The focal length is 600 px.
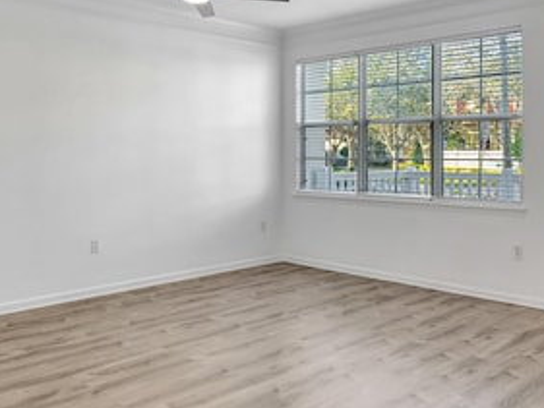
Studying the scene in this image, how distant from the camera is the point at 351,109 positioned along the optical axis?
21.4 ft

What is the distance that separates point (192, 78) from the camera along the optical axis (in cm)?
635

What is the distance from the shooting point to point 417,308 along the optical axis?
199 inches

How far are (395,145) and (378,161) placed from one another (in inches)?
11.2

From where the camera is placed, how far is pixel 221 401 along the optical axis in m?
3.41

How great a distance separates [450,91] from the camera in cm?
556

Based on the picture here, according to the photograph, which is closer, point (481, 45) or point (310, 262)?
point (481, 45)

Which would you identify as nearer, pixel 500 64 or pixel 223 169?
pixel 500 64

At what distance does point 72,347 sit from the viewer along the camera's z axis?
14.6 ft

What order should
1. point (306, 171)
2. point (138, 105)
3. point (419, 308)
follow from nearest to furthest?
1. point (419, 308)
2. point (138, 105)
3. point (306, 171)

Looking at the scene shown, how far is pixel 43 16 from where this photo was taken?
532 cm

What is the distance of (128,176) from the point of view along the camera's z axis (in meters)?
5.98

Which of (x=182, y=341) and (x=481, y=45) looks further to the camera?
(x=481, y=45)

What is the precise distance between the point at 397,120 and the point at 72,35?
3.16 metres

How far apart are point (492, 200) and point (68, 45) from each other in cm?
402

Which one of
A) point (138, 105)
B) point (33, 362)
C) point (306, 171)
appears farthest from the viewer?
point (306, 171)

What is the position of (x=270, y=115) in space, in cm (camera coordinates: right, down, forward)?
(0, -106, 711)

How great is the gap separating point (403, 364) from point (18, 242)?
3.36 m

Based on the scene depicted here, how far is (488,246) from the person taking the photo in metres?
5.27

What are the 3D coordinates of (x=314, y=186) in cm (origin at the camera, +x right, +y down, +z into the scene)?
(51, -22, 704)

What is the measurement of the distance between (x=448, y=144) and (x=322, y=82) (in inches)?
72.4

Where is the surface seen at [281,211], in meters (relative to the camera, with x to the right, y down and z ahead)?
(0.14, 0.07, 7.32)

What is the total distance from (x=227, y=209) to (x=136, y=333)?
231cm
